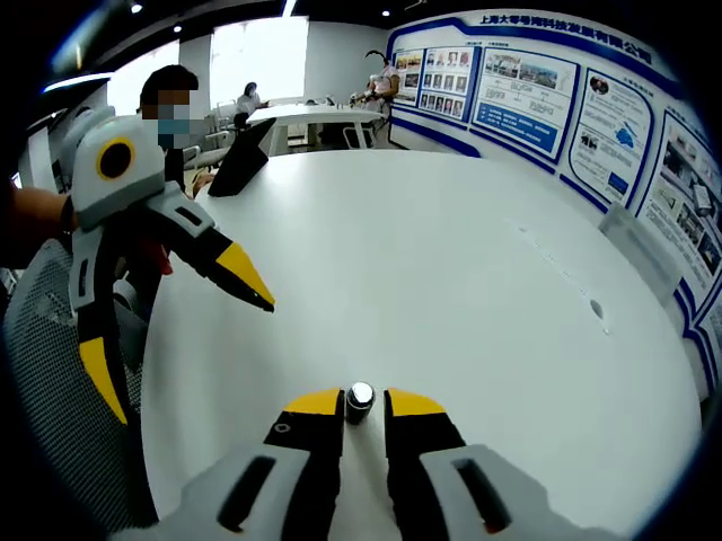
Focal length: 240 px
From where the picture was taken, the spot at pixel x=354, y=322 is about 21 cm away.
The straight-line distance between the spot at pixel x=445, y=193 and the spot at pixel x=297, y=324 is 39 cm.
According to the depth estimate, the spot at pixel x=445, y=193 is 45 cm from the camera.
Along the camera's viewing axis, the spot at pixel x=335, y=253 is 28 cm out.
